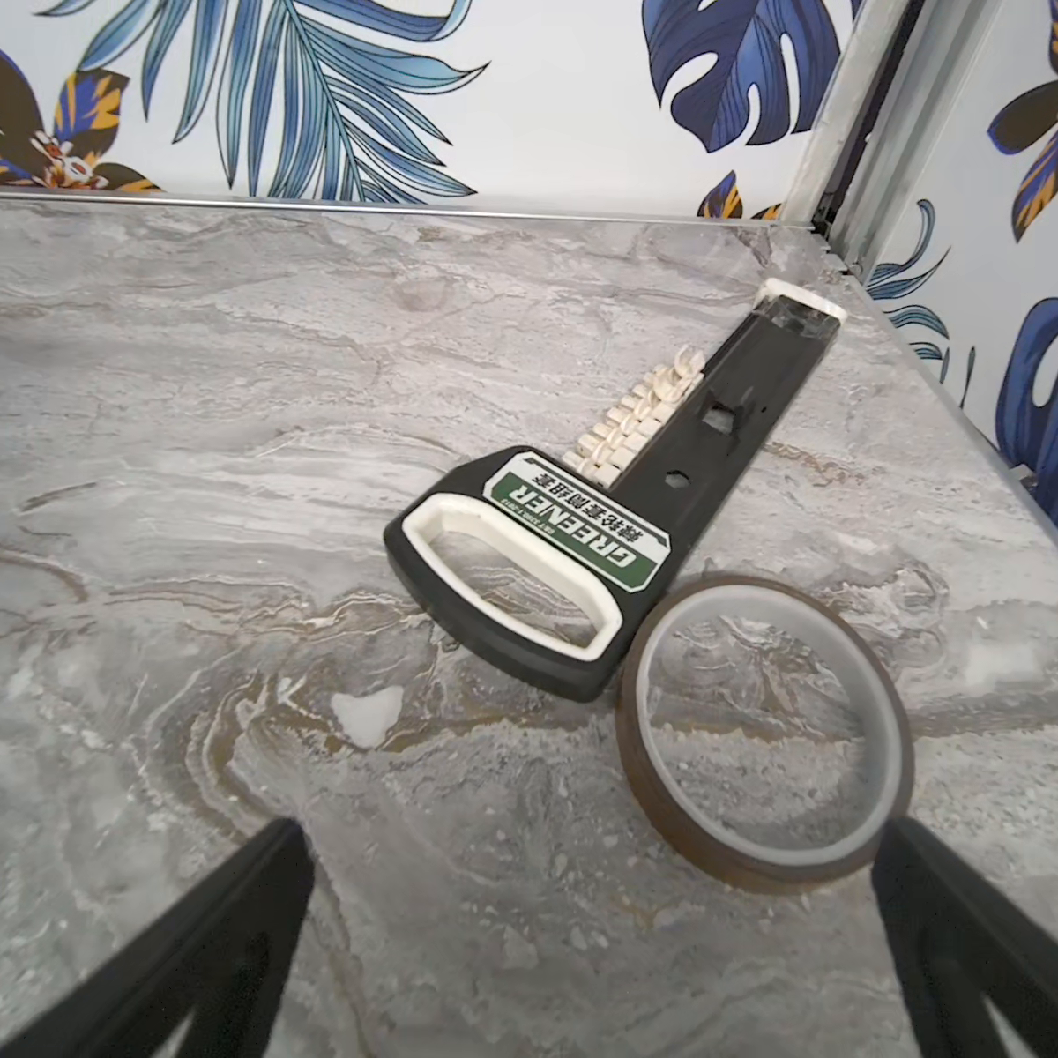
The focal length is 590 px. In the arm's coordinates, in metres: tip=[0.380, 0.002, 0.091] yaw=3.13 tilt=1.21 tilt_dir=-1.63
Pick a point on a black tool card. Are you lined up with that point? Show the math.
Black tool card: at (540, 550)
Going straight down, the gripper lands at: (566, 952)
Gap right in the picture ≈ -0.016 m
Gap up in the picture ≈ 0.109 m
Picture right, in the arm's axes = (cos(yaw), sin(yaw)) = (cos(3.13), sin(3.13)) = (-1.000, 0.012)
Picture up, in the arm's axes = (-sin(yaw), cos(yaw)) = (-0.012, -1.000)
Move = gap right × picture right + gap up × picture up = -0.016 × (-1.000, 0.012) + 0.109 × (-0.012, -1.000) = (0.015, -0.109) m
Target = tip + move = (0.380, 0.002) + (0.015, -0.109) = (0.395, -0.107) m
Length of the move = √(0.015² + (-0.109)²) = 0.110 m
Lined up (within 0.02 m)? 0.110 ≥ 0.02, so no
